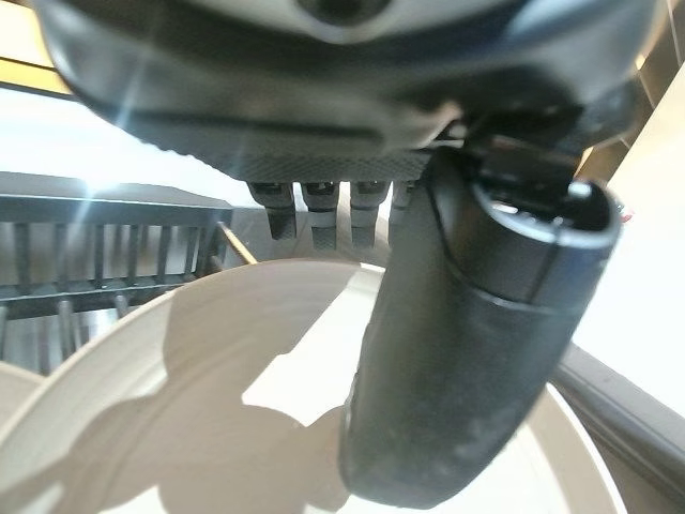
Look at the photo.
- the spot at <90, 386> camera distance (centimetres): 8.2
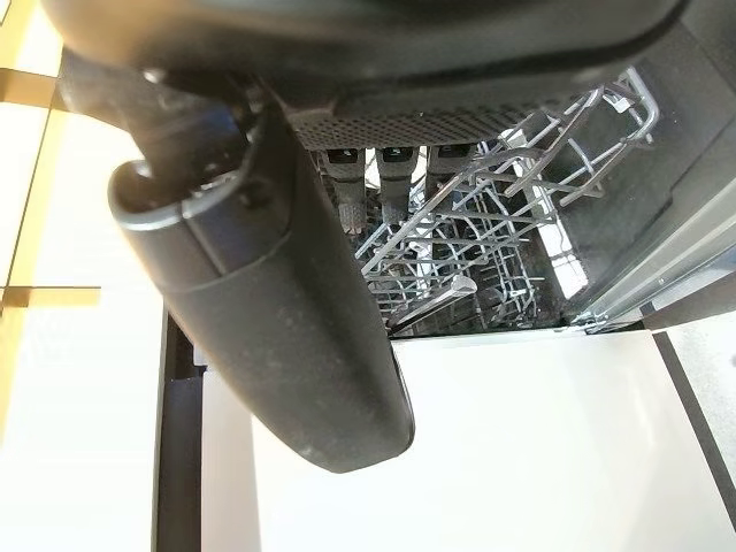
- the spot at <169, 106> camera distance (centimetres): 4.5
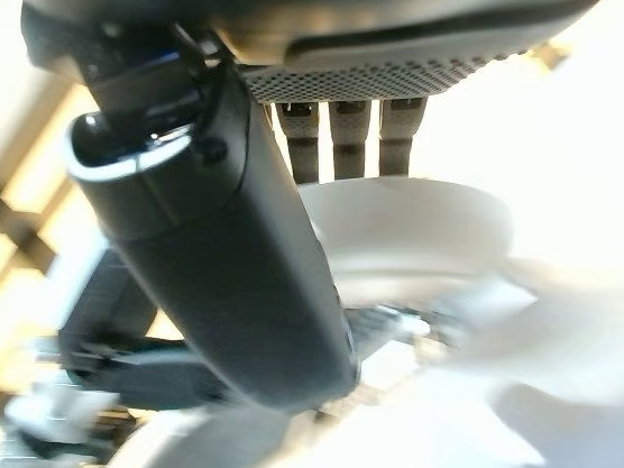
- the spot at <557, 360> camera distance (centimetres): 17.8
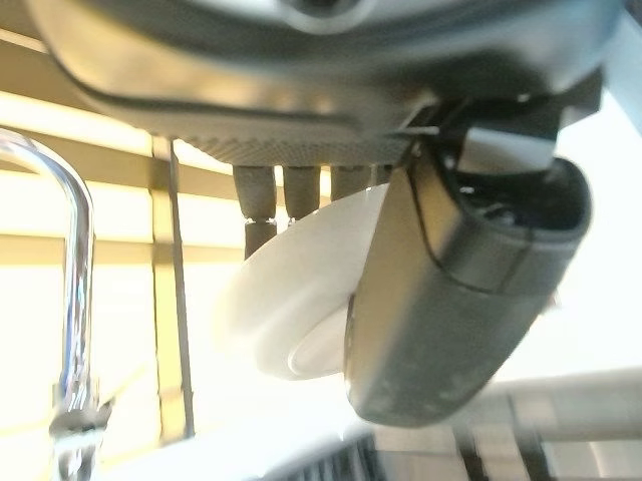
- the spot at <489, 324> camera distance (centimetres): 6.6
